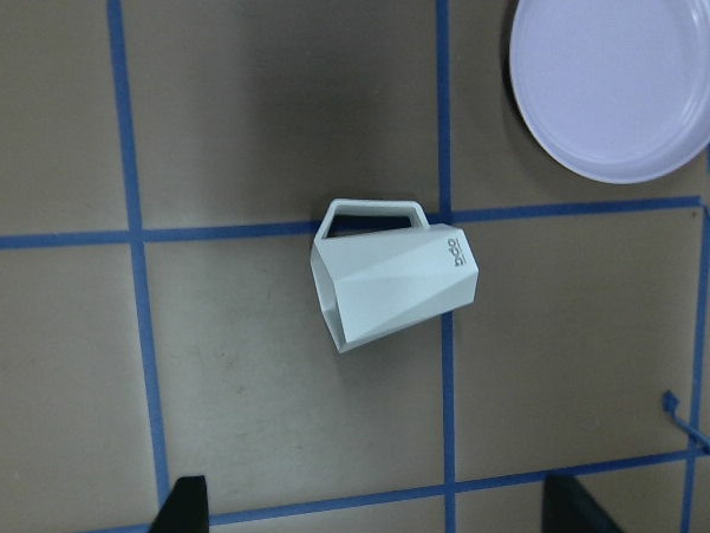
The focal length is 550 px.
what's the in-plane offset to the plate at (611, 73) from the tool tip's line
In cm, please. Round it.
21 centimetres right; 20 centimetres up.
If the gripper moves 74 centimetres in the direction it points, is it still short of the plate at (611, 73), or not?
No.
